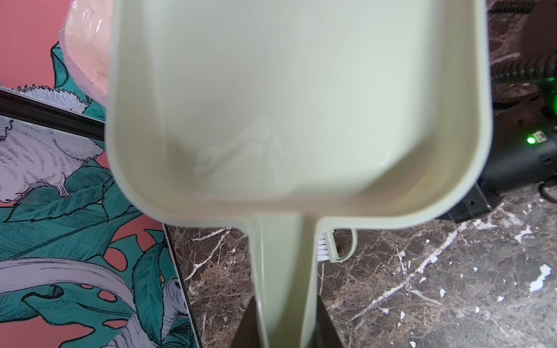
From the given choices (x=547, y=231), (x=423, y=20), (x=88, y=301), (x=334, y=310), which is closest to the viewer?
(x=423, y=20)

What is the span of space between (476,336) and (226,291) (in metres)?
0.354

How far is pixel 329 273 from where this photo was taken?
0.351 meters

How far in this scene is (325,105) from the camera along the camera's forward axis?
8.4 cm

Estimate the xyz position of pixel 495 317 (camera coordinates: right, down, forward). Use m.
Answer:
(0.243, 0.150, 0.262)

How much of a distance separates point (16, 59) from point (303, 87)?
0.572 metres

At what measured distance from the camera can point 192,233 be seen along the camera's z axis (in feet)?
1.578

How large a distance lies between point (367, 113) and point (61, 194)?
1.832 feet

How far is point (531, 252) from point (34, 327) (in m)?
0.612

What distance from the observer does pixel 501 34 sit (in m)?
0.297

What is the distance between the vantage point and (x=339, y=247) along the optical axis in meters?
0.350

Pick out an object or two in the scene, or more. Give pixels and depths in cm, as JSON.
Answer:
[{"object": "pale green dustpan", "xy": [294, 93], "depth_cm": 8.6}]

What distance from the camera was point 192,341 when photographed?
1.607 ft

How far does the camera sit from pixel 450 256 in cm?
28.9

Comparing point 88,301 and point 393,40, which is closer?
point 393,40

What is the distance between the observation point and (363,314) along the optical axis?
0.323 metres

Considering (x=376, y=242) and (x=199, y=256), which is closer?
(x=376, y=242)

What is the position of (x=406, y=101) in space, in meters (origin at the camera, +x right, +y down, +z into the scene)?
(0.042, -0.023, 0.078)
